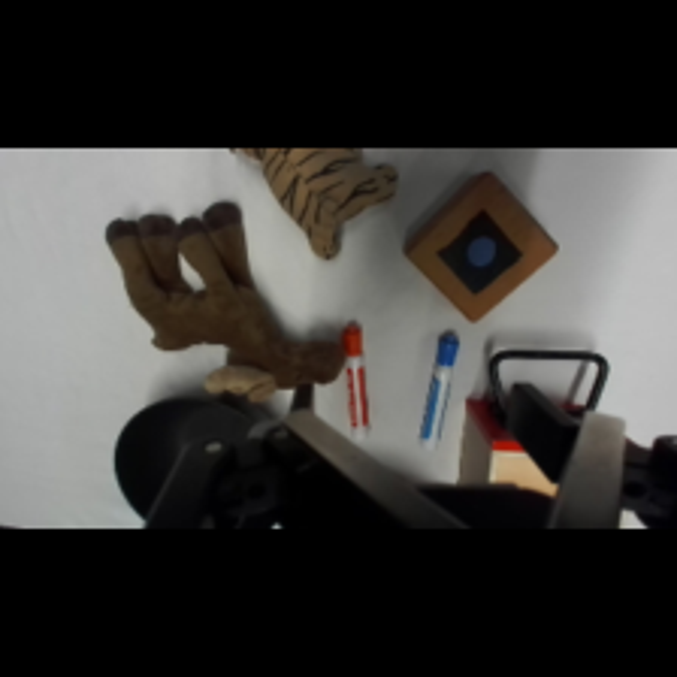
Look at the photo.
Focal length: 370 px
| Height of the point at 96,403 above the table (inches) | 0 |
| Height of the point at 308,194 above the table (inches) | 3 |
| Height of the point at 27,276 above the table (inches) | 0 |
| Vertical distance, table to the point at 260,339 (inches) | 2 |
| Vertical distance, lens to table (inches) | 14 |
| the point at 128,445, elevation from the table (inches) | 2 |
